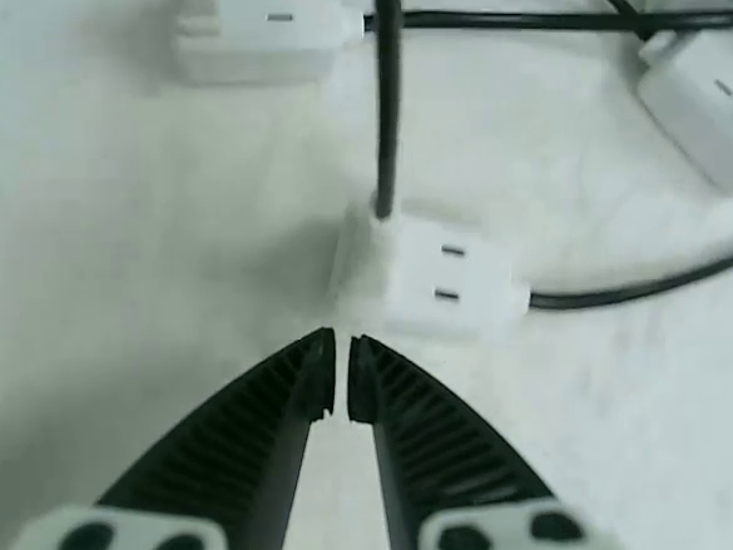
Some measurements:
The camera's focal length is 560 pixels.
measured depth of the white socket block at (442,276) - 6.1 inches
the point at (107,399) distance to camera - 6.2 inches
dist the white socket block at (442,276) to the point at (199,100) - 3.7 inches
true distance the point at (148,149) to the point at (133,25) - 1.6 inches
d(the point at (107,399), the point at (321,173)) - 3.5 inches
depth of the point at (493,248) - 6.3 inches
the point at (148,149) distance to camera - 6.8 inches
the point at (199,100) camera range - 6.9 inches
